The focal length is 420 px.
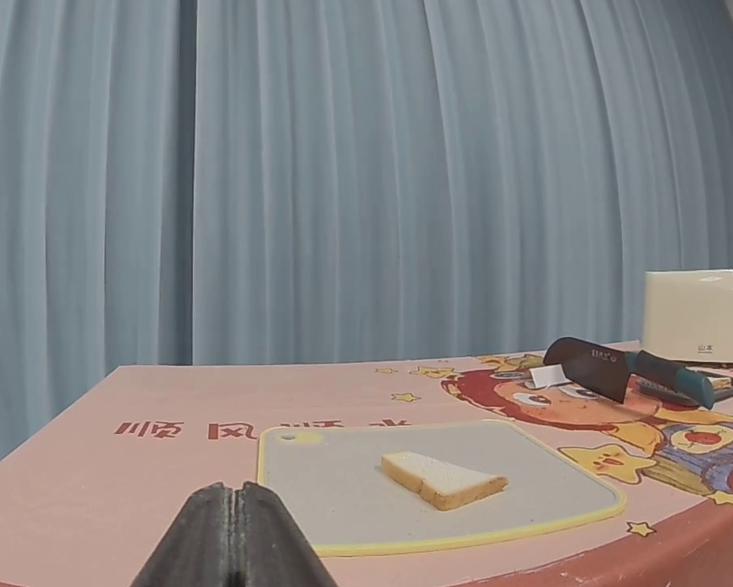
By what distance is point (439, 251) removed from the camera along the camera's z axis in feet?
4.52

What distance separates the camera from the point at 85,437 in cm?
33.1

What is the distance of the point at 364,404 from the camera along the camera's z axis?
51.6 centimetres

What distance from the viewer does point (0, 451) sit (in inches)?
37.70

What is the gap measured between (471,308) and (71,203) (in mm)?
1317

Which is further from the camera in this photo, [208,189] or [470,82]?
[470,82]

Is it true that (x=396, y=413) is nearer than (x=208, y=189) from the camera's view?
Yes

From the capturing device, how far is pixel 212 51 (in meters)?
1.11

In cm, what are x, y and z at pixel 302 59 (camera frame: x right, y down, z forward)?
(-16.6, -74.9, 123.8)

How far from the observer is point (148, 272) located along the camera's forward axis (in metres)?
1.07

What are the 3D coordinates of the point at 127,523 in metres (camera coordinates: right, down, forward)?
(-0.139, 0.149, 0.213)

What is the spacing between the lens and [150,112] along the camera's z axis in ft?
3.49

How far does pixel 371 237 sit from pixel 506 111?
706mm

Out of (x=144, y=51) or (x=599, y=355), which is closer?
(x=599, y=355)

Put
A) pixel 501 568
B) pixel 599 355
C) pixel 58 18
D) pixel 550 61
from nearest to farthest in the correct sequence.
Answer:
pixel 501 568 → pixel 599 355 → pixel 58 18 → pixel 550 61

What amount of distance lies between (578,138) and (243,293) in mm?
1383

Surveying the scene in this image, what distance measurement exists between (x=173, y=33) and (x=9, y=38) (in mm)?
576

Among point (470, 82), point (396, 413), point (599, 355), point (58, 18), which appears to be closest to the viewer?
point (396, 413)

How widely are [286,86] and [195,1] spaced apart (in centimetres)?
41.8

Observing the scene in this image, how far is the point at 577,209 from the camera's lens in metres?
1.58

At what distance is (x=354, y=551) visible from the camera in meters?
0.22

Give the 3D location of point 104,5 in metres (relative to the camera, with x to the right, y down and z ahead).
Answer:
(-0.775, -0.961, 0.998)

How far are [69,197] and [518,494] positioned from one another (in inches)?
50.51
